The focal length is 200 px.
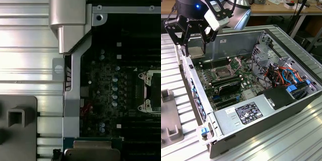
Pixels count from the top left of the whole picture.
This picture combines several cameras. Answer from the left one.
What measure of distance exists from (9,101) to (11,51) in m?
0.092

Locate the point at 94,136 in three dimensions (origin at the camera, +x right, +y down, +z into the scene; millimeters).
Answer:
(24, 96, 338)

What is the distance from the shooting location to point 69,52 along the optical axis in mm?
202

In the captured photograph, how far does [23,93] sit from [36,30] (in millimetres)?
119

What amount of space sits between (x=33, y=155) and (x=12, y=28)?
9.29 inches

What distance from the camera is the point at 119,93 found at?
1.111 feet

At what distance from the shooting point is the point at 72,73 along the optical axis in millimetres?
207

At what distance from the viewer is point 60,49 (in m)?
0.202

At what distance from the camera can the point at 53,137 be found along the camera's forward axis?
35.9 centimetres

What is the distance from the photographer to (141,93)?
33.8 centimetres

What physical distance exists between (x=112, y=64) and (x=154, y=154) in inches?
6.82

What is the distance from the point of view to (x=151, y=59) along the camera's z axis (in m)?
0.338

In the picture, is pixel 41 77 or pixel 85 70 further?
pixel 41 77

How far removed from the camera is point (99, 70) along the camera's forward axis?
340 millimetres

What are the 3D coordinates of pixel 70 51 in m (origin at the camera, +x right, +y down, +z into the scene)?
(-0.010, -0.029, 0.204)

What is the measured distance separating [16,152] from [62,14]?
0.276 m

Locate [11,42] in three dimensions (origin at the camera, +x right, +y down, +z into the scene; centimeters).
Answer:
(-12.6, -6.9, 36.4)

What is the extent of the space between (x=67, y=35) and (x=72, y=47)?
0.013m

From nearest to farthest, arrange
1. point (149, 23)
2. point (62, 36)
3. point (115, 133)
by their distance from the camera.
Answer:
point (62, 36) → point (149, 23) → point (115, 133)

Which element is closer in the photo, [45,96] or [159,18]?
[159,18]

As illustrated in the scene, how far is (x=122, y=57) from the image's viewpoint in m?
0.334

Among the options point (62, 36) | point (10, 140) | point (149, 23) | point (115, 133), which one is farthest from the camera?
point (10, 140)
